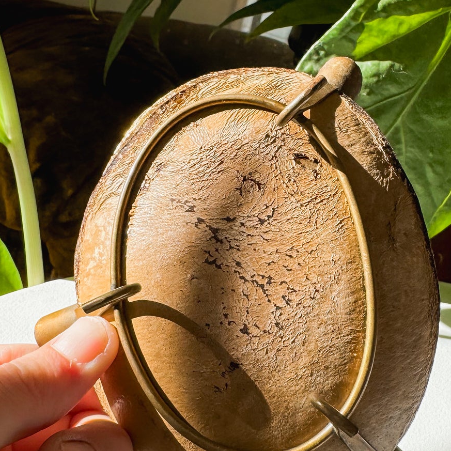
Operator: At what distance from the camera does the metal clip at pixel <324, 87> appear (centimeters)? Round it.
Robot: 25cm
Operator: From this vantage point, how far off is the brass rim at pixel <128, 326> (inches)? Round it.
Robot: 10in
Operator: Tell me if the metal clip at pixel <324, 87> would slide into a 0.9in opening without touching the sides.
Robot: yes
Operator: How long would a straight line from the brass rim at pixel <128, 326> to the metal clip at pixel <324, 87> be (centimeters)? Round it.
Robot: 9cm
